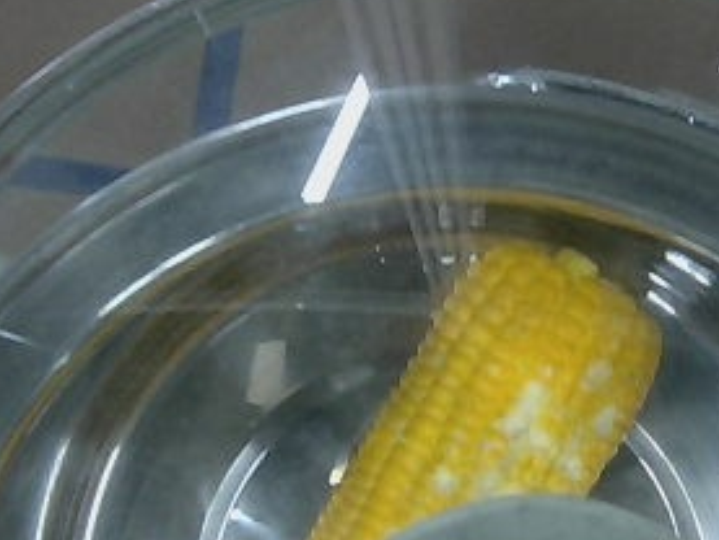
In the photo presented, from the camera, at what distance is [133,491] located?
0.931ft

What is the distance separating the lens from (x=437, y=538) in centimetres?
16.2

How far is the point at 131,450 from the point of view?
27.6 cm

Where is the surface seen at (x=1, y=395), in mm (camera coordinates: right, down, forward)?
(-65, 23, 225)

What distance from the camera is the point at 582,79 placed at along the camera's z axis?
21.5 cm

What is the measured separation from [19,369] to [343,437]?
0.337 feet

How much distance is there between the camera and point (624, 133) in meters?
0.223

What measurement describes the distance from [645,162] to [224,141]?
78 millimetres

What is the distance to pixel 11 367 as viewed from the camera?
0.737 ft

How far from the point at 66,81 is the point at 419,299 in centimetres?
10.5

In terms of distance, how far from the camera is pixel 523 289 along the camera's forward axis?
26.5 cm

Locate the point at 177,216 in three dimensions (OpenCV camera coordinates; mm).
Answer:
(-33, -10, 226)

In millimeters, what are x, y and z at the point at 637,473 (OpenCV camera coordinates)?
(71, 52, 305)

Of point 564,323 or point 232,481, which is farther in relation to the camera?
point 232,481

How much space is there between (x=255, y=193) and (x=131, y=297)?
0.031m

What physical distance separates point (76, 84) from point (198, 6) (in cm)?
2.4

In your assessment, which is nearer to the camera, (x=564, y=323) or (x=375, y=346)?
(x=564, y=323)

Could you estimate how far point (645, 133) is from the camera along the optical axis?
22.3 centimetres

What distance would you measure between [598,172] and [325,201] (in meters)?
0.052

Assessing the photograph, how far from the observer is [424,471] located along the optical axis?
0.859ft
